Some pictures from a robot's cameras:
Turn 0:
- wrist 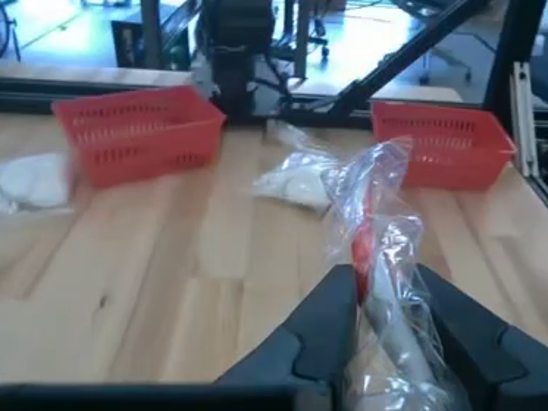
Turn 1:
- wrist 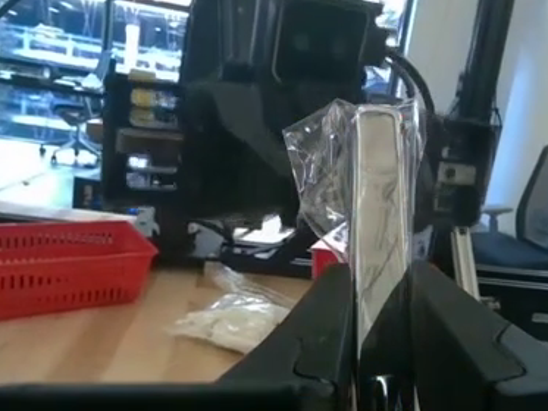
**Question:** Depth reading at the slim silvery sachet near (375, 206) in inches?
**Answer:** Looks like 4.0 in.

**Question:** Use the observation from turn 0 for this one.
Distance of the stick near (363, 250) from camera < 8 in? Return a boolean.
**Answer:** true

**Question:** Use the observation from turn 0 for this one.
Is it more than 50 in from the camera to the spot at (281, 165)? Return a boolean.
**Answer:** false

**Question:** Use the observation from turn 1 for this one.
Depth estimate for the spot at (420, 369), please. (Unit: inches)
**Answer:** It's about 3.2 in away.

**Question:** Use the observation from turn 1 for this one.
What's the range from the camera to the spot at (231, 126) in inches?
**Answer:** It's 7.8 in away.

